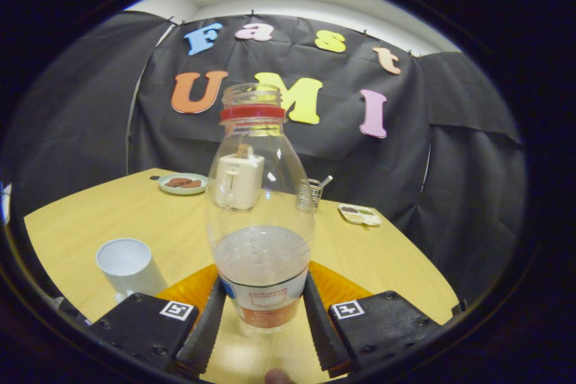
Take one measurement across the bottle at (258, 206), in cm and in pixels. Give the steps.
Real size ≈ 5.9 cm
Edges: (205, 206), (314, 206)
Size in pixels = 314 − 205 = 109 px
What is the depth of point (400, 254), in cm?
34.9
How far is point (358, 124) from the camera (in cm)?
73.5
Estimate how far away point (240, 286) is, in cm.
9.3
